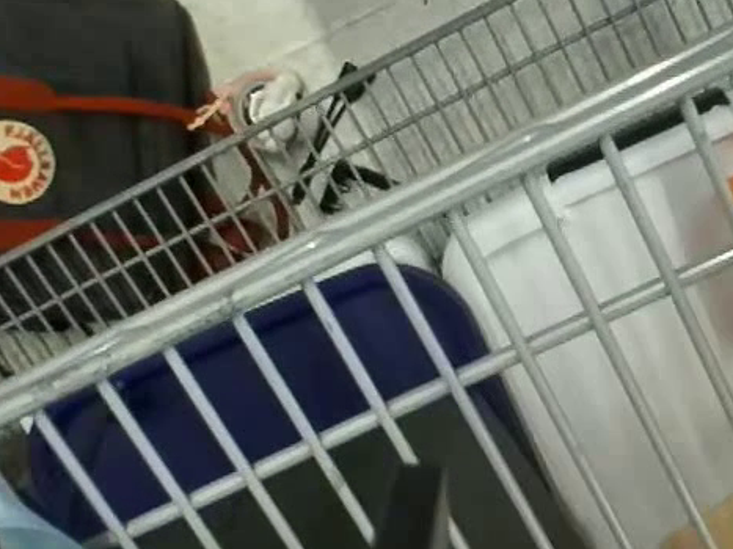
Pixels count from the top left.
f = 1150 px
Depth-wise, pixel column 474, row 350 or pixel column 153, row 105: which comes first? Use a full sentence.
For pixel column 474, row 350 versus pixel column 153, row 105, closer to the camera is pixel column 474, row 350.
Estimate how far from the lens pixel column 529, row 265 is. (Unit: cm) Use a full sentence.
Along the camera's viewing axis, pixel column 529, row 265 is 72.6 cm out.
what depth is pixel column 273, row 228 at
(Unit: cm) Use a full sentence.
From where the picture was taken, pixel column 273, row 228 is about 105.9 cm away.
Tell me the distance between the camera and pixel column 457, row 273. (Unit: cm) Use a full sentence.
The range from the camera to pixel column 457, row 273 is 72.4 cm.
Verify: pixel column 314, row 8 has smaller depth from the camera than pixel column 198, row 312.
No
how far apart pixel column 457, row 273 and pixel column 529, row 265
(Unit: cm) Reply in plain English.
Straight-line distance, pixel column 457, row 273 to pixel column 529, row 265: 4.6 cm.
